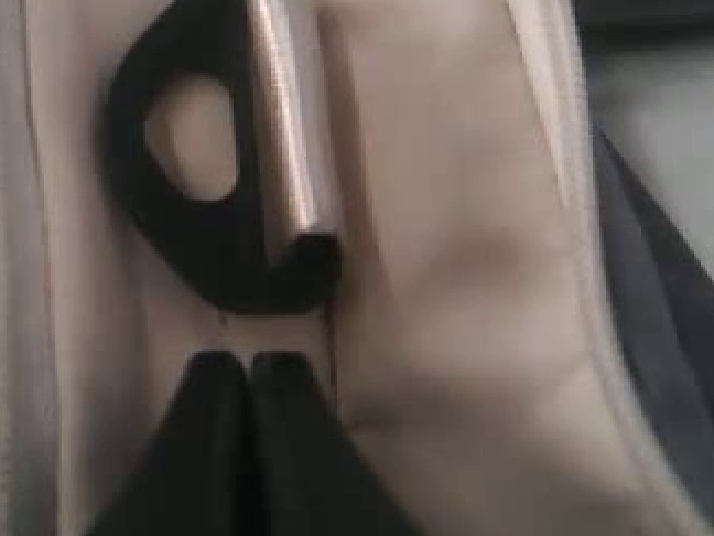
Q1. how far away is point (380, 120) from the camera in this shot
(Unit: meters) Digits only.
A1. 0.154

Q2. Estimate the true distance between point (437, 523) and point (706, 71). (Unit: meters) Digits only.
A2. 0.230

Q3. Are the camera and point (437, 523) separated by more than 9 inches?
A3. nope

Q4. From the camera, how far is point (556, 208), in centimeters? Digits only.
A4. 14.7

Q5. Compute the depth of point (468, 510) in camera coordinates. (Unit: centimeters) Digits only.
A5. 13.6

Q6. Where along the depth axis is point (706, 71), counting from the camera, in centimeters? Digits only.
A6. 32.8

